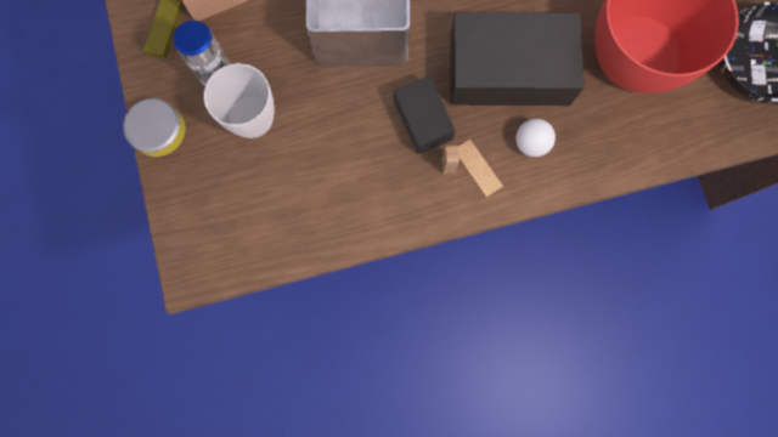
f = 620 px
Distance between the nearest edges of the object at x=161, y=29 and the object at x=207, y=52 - 6 centimetres
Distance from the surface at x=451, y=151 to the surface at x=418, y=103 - 9 centimetres
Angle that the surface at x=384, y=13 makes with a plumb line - 90°
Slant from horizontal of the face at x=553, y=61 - 0°
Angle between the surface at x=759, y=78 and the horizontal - 0°
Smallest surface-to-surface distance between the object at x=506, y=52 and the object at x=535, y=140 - 3 centimetres
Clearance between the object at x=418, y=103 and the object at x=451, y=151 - 2 centimetres
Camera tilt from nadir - 11°
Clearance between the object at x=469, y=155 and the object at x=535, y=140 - 5 centimetres
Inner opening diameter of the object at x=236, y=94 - 9 centimetres
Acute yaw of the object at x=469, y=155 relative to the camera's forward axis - 32°
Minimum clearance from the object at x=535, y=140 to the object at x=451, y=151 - 9 centimetres
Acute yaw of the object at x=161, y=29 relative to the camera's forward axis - 14°
